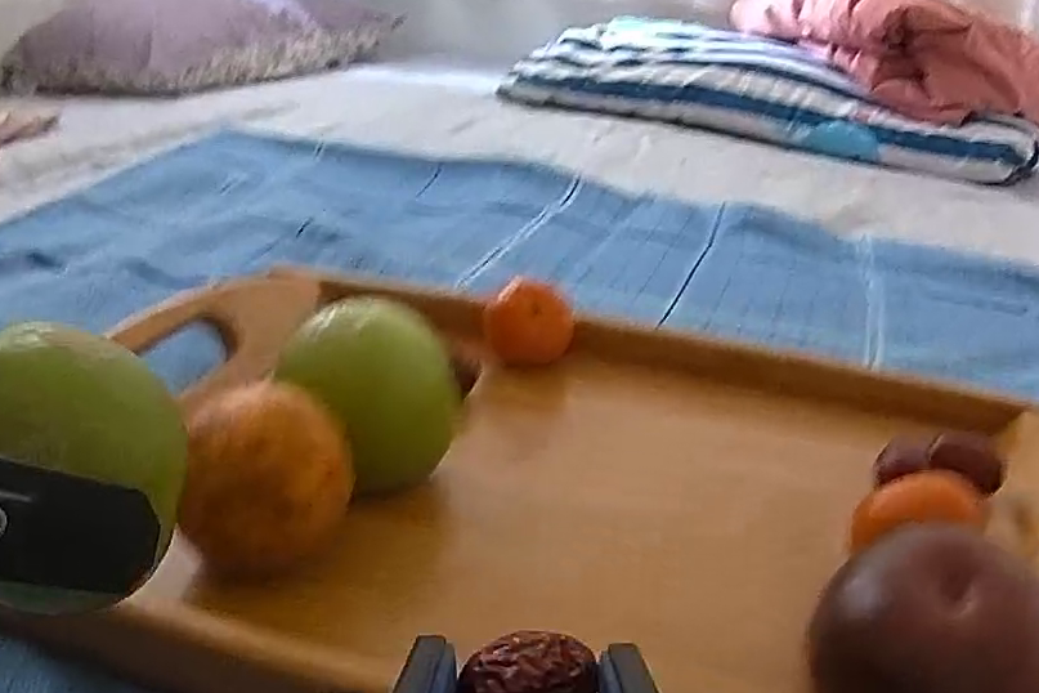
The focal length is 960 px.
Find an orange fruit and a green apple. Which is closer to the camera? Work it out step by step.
Orange fruit: at (528, 326), depth ≈ 39.1 cm
Green apple: at (363, 356), depth ≈ 28.6 cm
Depths: 28.6 < 39.1
Closer: green apple
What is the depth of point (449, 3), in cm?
172.2
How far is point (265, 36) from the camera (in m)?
1.405
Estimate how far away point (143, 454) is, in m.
0.167
